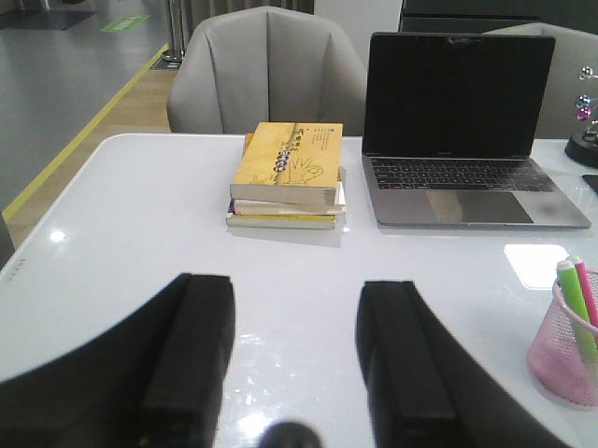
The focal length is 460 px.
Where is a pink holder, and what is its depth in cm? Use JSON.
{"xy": [555, 363], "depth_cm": 42.3}
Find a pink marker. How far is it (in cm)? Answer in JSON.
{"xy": [582, 273], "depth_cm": 41.5}
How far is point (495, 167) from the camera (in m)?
0.787
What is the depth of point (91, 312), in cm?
50.9
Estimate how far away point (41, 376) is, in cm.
7.0
